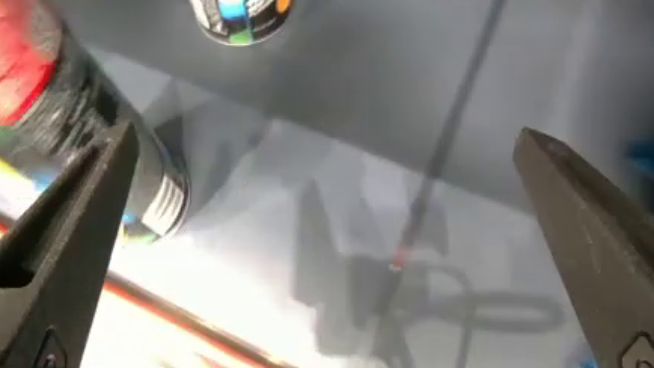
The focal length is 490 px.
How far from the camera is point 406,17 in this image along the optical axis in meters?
0.35

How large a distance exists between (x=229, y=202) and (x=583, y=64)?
24.5cm

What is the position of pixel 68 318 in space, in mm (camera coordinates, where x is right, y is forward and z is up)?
(-44, 83, -23)

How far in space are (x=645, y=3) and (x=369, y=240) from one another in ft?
0.76

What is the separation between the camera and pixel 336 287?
276 mm

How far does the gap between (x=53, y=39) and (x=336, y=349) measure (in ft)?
0.64

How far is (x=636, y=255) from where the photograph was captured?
86 mm

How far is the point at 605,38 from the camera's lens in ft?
1.11

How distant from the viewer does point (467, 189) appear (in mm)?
299

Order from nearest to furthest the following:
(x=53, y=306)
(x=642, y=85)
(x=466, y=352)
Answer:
(x=53, y=306)
(x=466, y=352)
(x=642, y=85)

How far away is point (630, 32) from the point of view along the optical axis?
33.8cm

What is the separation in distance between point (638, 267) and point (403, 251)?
0.663 feet

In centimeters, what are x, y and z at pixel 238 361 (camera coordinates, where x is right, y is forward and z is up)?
(-4.6, 26.0, -9.1)

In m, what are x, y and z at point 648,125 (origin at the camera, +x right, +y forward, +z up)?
(0.194, 0.313, 0.036)

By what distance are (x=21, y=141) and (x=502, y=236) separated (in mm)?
241

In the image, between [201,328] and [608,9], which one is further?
[608,9]

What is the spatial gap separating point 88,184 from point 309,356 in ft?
0.64

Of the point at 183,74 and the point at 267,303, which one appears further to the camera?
the point at 183,74

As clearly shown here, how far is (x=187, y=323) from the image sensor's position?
0.27m

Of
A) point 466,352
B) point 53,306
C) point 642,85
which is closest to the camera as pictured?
point 53,306

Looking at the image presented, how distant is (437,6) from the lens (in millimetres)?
353

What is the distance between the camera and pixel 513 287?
27.6cm
